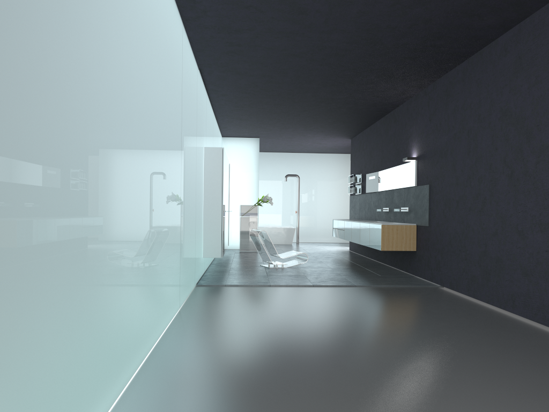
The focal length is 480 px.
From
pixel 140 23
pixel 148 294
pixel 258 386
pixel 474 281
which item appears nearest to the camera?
pixel 258 386

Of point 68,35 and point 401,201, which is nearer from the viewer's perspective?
point 68,35

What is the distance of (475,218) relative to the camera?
23.9 feet

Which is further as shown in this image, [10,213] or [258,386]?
[258,386]

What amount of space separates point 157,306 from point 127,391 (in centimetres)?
134

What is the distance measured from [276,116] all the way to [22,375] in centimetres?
1110

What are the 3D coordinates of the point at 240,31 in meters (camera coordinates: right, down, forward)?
(-0.47, -2.56, 6.57)

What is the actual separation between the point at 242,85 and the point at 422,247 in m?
4.81

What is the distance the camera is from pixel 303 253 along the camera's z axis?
11.3 m

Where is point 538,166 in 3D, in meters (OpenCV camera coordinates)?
(3.18, -0.61, 5.73)

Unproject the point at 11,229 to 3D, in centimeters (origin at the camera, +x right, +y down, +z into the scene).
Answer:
(-99, 5, 179)

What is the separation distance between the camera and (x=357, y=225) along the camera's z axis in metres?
11.8

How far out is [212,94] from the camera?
10.2m

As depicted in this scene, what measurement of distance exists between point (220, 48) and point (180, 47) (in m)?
1.26

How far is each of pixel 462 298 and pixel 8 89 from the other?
23.4 feet

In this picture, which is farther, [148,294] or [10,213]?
[148,294]

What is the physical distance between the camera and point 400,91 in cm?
971

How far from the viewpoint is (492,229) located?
22.2 feet

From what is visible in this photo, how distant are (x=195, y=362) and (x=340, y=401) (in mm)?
1410

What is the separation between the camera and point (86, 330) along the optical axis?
2.64m

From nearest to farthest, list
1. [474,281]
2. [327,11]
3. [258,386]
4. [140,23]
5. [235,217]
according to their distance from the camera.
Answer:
[258,386] → [140,23] → [327,11] → [474,281] → [235,217]

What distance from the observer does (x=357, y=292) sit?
25.8ft

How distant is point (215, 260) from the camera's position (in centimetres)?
1246
